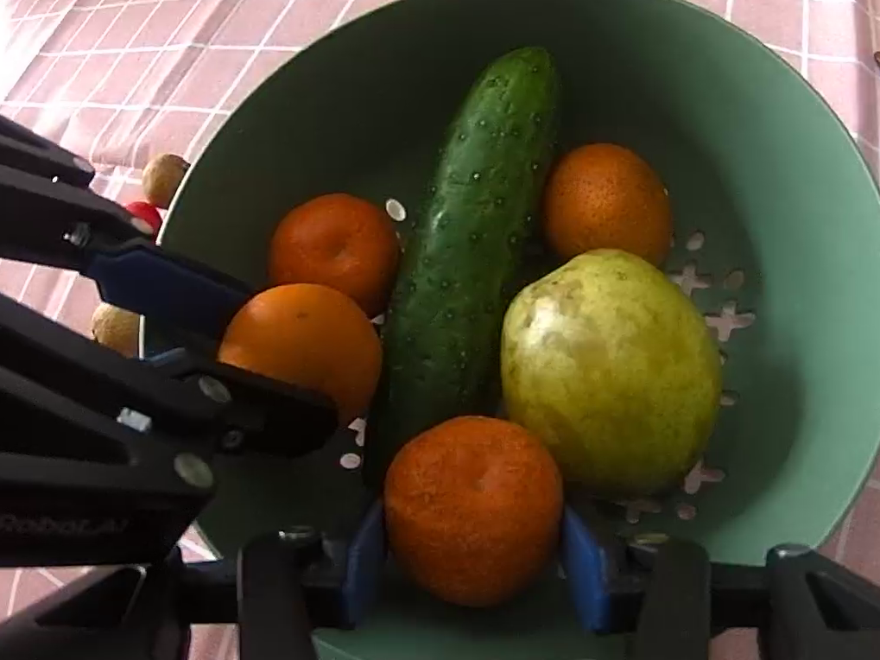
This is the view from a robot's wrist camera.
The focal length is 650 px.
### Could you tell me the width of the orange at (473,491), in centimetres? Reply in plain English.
I'd say 4 centimetres.

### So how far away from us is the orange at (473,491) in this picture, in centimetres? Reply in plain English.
That's 12 centimetres.

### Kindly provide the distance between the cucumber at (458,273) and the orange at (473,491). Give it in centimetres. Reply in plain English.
~8 centimetres

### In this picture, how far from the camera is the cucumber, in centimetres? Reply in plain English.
Maybe 18 centimetres.

